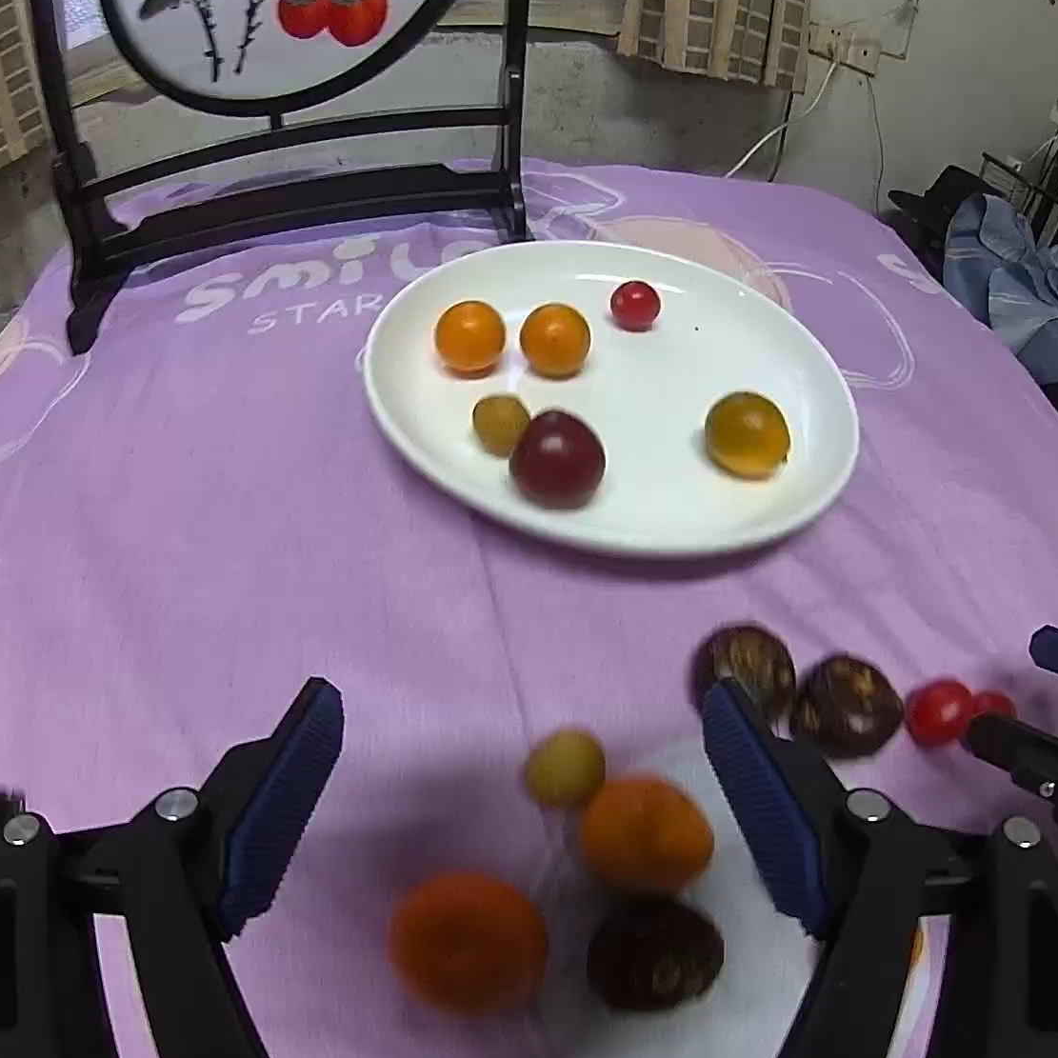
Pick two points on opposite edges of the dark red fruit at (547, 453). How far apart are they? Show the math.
Physical size ≈ 3.6 cm
Opposite edges: (520, 438), (598, 483)
Apparent size = sqrt((598 - 520)^2 + (483 - 438)^2) = 90 px
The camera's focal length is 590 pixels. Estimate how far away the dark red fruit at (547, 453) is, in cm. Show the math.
Depth = focal length * physical size / apparent size = 590 * 3.6 / 90 = 23.6 cm
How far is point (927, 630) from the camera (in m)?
0.229
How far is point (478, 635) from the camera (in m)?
0.220
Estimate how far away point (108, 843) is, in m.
0.063
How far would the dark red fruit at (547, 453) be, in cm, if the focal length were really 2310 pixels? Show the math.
Depth = focal length * physical size / apparent size = 2310 * 3.6 / 90 = 92.4 cm
